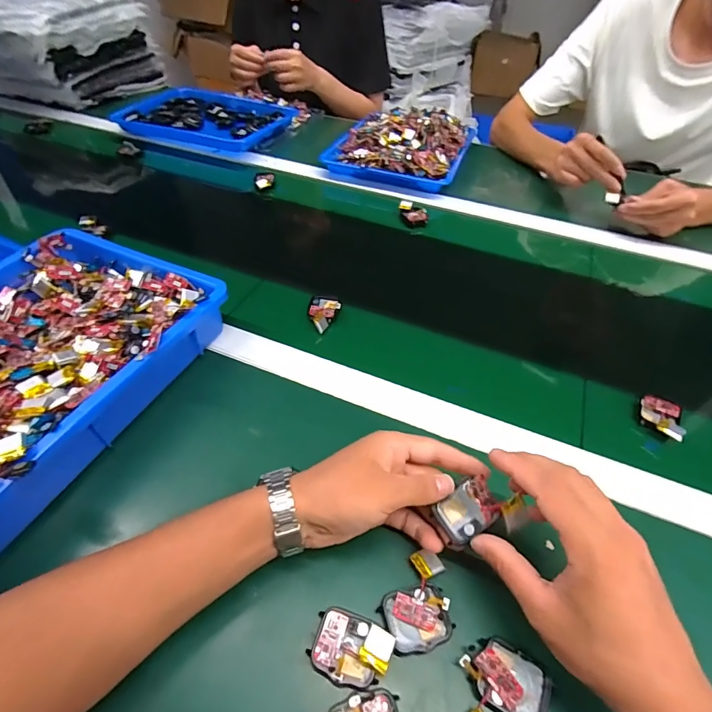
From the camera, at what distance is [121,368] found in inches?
13.93

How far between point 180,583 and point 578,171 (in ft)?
2.473

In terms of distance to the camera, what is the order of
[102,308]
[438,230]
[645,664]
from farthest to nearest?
[438,230], [102,308], [645,664]

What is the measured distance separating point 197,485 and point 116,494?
68mm

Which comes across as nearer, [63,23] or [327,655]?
[327,655]

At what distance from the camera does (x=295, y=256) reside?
1.112 metres

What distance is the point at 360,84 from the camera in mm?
999

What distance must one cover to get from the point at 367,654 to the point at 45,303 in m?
0.445

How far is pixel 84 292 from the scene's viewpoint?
43.8 centimetres

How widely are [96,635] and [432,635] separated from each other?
20.5cm

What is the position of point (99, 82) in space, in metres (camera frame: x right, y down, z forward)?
(-0.560, -0.599, 0.896)

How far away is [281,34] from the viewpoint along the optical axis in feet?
3.114

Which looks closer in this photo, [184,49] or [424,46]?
[424,46]

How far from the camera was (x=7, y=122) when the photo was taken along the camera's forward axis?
3.271 feet

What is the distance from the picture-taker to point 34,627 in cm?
21.0

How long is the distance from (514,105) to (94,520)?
38.70 inches

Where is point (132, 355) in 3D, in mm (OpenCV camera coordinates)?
(-196, 0, 359)

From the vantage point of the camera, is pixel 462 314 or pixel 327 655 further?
pixel 462 314

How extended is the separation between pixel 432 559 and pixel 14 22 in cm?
122.2

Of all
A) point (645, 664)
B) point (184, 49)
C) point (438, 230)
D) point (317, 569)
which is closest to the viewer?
point (645, 664)

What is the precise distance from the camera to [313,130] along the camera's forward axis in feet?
3.043

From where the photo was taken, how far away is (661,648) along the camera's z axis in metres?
0.209

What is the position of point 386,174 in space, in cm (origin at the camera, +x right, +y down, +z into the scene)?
(5.2, -31.5, 71.2)
